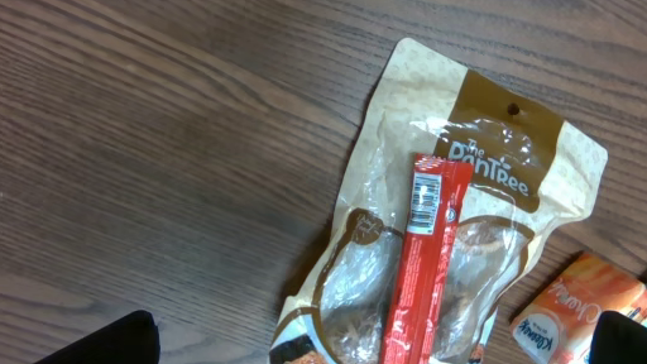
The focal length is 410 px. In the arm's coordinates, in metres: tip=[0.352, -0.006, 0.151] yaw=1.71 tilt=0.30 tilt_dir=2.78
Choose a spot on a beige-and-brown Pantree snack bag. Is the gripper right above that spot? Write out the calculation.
Beige-and-brown Pantree snack bag: pixel (444, 114)
Going straight down, the gripper lands at: (328, 194)
Gap right in the image ~ 0.063 m
Gap up in the image ~ 0.049 m
Image right, in the arm's axes = (cos(yaw), sin(yaw)) = (cos(1.71), sin(1.71)) = (-0.139, 0.990)
Image up, in the arm's axes = (-sin(yaw), cos(yaw)) = (-0.990, -0.139)
Move = gap right * image right + gap up * image up = 0.063 * (-0.139, 0.990) + 0.049 * (-0.990, -0.139) = (-0.057, 0.056) m
New position = tip + move = (0.352, -0.006) + (-0.057, 0.056) = (0.295, 0.050) m
Length of the move = sqrt((-0.057)**2 + 0.056**2) = 0.080 m
Lined up (within 0.02 m)? 0.080 >= 0.02, so no
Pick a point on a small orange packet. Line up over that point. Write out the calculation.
Small orange packet: pixel (592, 288)
Going straight down, the gripper lands at: (328, 194)
Gap right in the image ~ 0.159 m
Gap up in the image ~ -0.056 m
Image right, in the arm's axes = (cos(yaw), sin(yaw)) = (cos(1.71), sin(1.71)) = (-0.139, 0.990)
Image up, in the arm's axes = (-sin(yaw), cos(yaw)) = (-0.990, -0.139)
Move = gap right * image right + gap up * image up = 0.159 * (-0.139, 0.990) + (-0.056) * (-0.990, -0.139) = (0.033, 0.165) m
New position = tip + move = (0.352, -0.006) + (0.033, 0.165) = (0.385, 0.159) m
Length of the move = sqrt(0.033**2 + 0.165**2) = 0.168 m
Lined up before moving (within 0.02 m)? 0.168 >= 0.02, so no
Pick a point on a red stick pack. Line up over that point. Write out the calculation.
Red stick pack: pixel (440, 180)
Going straight down, the gripper lands at: (328, 194)
Gap right in the image ~ 0.059 m
Gap up in the image ~ 0.014 m
Image right, in the arm's axes = (cos(yaw), sin(yaw)) = (cos(1.71), sin(1.71)) = (-0.139, 0.990)
Image up, in the arm's axes = (-sin(yaw), cos(yaw)) = (-0.990, -0.139)
Move = gap right * image right + gap up * image up = 0.059 * (-0.139, 0.990) + 0.014 * (-0.990, -0.139) = (-0.022, 0.056) m
New position = tip + move = (0.352, -0.006) + (-0.022, 0.056) = (0.330, 0.050) m
Length of the move = sqrt((-0.022)**2 + 0.056**2) = 0.060 m
Lined up before moving (within 0.02 m)? 0.060 >= 0.02, so no
